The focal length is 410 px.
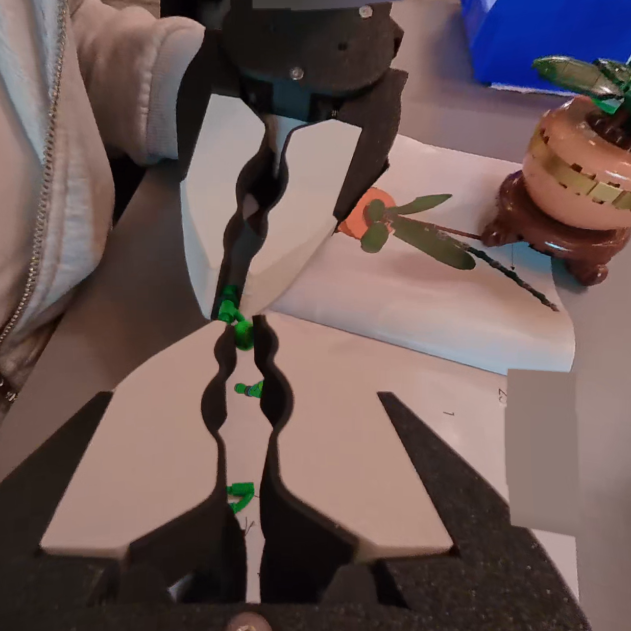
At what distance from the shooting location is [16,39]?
0.155 m

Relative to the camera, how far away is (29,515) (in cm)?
5.7

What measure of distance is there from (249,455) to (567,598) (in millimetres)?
141

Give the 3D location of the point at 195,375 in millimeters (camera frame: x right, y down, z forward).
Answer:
(-29, 15, 94)

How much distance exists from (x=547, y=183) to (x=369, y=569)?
0.813ft

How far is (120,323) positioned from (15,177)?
82 millimetres

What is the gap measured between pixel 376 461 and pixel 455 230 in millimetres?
248

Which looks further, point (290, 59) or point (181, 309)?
point (181, 309)

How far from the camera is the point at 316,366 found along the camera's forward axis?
0.103 meters

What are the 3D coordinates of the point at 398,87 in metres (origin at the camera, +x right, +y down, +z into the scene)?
(0.031, -0.092, 0.188)

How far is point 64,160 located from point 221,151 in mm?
77

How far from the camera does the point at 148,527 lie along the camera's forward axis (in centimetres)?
5.9

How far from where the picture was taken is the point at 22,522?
2.21 inches

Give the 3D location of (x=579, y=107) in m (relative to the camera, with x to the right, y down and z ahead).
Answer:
(0.136, -0.108, 0.259)

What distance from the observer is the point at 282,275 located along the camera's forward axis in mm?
161

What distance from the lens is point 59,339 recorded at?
0.651 feet

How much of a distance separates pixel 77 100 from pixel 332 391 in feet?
0.629

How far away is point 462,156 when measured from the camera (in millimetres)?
353

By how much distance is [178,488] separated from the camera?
66mm
